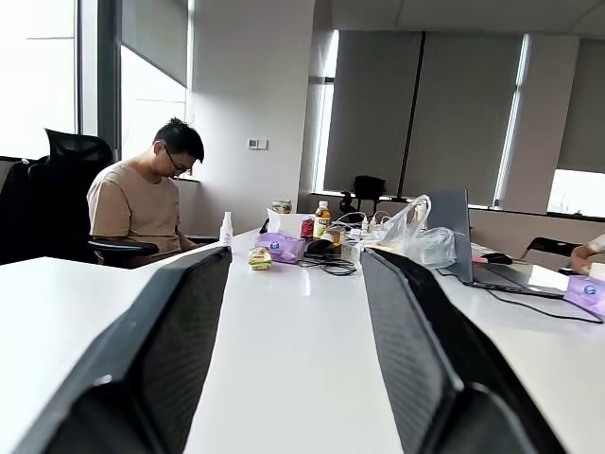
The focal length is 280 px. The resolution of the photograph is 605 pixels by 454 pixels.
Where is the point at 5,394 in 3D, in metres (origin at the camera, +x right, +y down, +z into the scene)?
(-0.271, 0.139, 0.252)

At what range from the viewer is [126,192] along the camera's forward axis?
1165mm

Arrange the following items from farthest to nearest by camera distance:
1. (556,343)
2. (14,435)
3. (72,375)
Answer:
(556,343), (14,435), (72,375)

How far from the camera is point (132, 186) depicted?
119.0cm

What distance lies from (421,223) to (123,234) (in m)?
1.13

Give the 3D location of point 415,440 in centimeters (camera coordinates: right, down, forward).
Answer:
(2.4, 4.2, 6.1)

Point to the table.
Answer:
(284, 312)

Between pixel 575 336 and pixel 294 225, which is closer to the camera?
pixel 575 336

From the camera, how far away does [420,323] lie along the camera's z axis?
60 mm

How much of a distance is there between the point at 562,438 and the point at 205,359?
0.35 meters

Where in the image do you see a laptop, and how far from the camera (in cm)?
(455, 221), 78.8 cm

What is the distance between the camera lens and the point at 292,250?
0.79 meters

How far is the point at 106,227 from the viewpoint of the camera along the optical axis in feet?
3.72

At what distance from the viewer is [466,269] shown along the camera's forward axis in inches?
29.66

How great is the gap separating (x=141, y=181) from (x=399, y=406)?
138.7 cm

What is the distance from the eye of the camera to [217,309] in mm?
90

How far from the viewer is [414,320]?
6.2 centimetres

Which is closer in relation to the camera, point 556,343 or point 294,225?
point 556,343

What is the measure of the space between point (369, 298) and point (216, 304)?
0.162ft
